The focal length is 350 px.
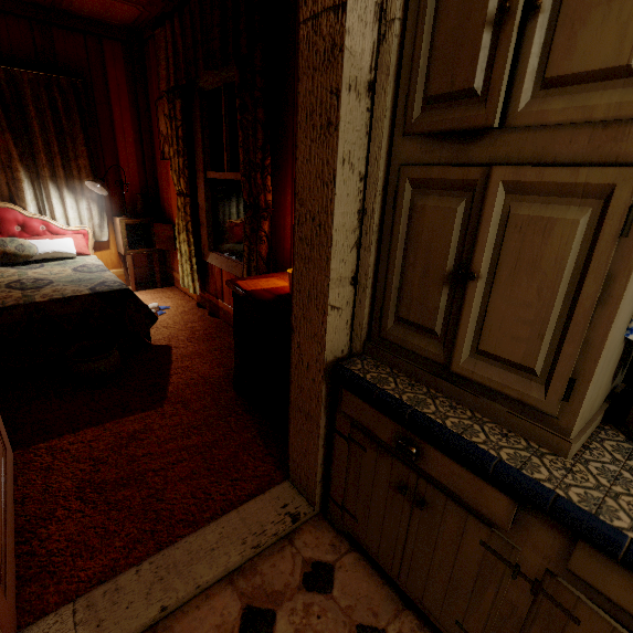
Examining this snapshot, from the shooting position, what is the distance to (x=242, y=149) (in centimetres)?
246

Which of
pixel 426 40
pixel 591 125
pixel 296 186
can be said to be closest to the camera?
pixel 591 125

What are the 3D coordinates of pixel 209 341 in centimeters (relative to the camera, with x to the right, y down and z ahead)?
(-100, 23, 326)

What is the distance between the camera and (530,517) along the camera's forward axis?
87 centimetres

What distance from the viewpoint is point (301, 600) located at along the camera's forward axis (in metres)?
1.31

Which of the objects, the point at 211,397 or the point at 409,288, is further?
the point at 211,397

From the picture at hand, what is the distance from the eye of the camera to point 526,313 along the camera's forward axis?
0.91 m

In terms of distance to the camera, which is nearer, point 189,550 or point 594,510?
point 594,510

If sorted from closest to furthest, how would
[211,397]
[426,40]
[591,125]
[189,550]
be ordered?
[591,125]
[426,40]
[189,550]
[211,397]

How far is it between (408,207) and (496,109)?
0.35 metres

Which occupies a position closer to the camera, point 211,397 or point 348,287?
point 348,287

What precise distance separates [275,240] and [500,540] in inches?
87.7

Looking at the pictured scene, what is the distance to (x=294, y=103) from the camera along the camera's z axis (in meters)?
2.20

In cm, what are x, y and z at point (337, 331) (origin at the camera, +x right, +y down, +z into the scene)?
(8, 6, 134)

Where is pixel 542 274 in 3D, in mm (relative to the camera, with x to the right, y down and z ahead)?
(546, -102, 863)

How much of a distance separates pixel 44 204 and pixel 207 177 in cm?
204

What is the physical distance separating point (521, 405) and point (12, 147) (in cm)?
487

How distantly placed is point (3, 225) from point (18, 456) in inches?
118

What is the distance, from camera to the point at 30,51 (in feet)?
11.5

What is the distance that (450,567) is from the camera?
1089mm

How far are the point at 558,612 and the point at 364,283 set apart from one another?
1.02 meters

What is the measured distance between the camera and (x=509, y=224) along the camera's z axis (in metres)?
0.89

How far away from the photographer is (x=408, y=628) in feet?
4.09
